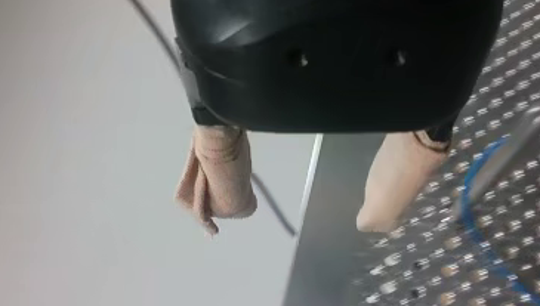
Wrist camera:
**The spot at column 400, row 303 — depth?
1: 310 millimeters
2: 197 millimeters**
1

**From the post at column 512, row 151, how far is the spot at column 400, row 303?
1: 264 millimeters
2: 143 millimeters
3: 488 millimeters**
2

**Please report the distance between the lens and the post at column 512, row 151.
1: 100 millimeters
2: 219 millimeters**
2

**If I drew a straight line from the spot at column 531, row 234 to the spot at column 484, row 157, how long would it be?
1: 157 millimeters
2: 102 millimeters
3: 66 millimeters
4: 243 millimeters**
3

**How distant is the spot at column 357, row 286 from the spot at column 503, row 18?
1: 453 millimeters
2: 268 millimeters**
2

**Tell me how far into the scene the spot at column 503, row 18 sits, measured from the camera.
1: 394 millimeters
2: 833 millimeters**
1

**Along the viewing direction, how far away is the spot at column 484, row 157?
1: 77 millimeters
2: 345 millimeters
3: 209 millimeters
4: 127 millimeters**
2

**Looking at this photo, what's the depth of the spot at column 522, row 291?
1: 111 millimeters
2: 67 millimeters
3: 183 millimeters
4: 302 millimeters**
4

